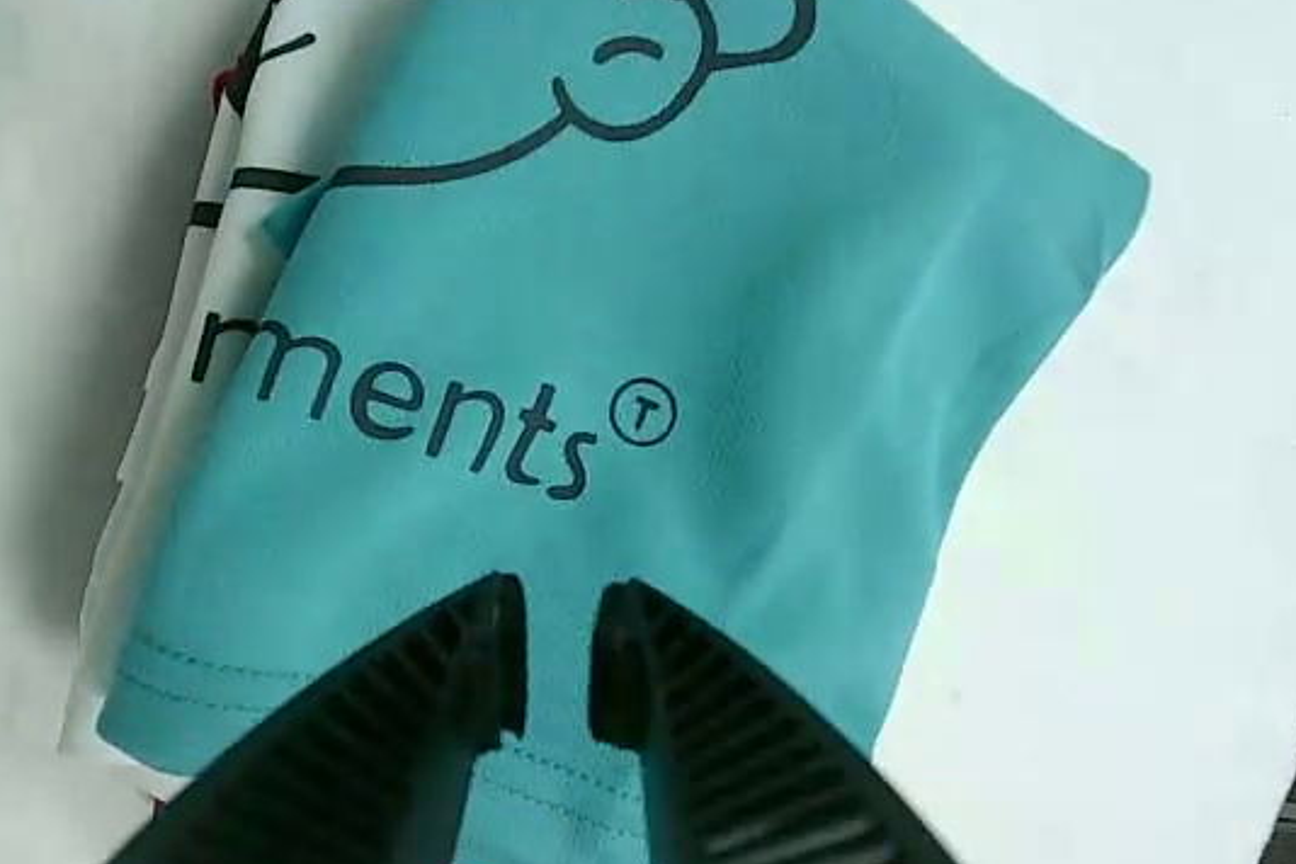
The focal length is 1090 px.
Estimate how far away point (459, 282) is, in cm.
17.9
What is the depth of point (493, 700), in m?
0.123
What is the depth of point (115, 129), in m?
0.222
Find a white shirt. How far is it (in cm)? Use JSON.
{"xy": [209, 389], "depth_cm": 18.7}
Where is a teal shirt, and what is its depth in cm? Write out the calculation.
Position in the image: (622, 374)
Opposite edges: (289, 256), (928, 580)
Apparent size = √((928 - 289)² + (580 - 256)²) = 716 px
Physical size ≈ 12.4 cm
Depth = focal length · physical size / apparent size = 1090 · 12.4 / 716 = 18.9 cm
